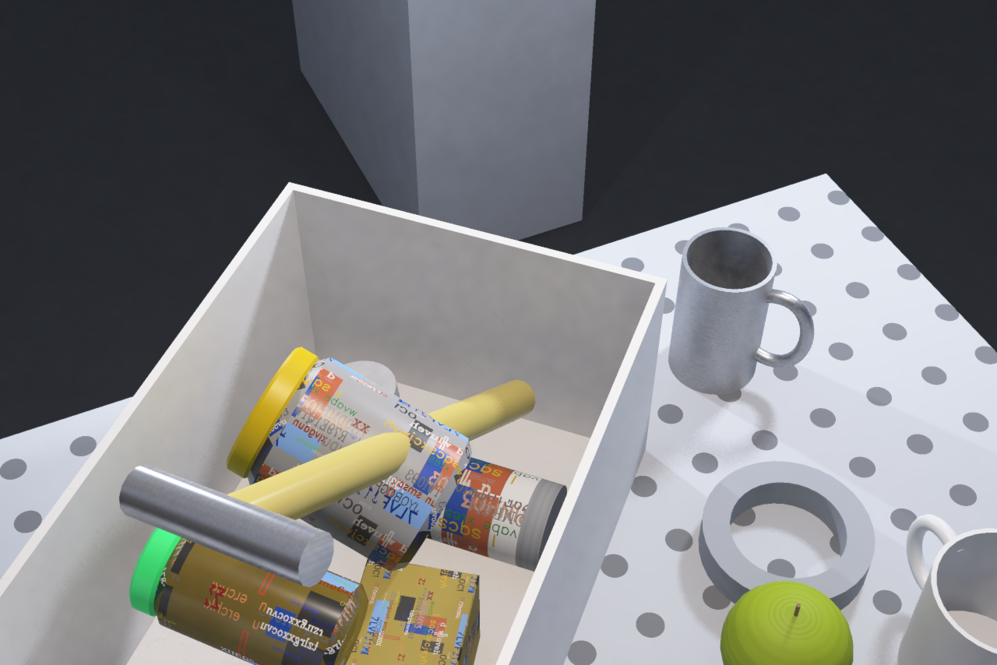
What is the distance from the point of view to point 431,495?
2.538 feet

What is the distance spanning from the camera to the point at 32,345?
7.274 ft

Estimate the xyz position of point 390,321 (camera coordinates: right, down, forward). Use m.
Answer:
(-0.076, -0.007, 0.978)

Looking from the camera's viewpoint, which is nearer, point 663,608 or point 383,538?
point 383,538

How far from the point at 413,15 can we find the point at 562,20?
0.251 metres

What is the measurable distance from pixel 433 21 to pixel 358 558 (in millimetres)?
1225

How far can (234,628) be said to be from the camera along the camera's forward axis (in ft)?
2.423

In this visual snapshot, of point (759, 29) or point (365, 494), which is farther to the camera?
point (759, 29)

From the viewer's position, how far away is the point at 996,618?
2.903 ft

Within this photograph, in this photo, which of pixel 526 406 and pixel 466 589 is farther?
pixel 526 406

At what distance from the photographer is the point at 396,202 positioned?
2.350 meters

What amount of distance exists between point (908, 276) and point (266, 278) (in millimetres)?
515

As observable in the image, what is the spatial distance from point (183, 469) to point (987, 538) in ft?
1.616

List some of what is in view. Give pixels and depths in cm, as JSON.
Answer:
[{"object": "jar", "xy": [246, 605], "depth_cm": 73.7}]

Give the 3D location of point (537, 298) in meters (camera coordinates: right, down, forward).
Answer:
(0.026, -0.022, 0.907)

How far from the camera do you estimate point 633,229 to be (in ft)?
7.899

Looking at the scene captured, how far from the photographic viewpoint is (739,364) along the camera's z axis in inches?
39.42

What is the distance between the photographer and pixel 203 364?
858 mm
